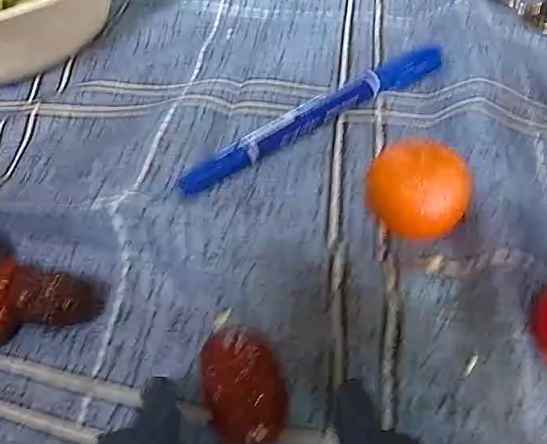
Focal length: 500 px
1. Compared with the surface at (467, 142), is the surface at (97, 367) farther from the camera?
no
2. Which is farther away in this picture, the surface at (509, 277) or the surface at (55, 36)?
the surface at (55, 36)
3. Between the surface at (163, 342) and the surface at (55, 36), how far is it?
about 0.168 metres
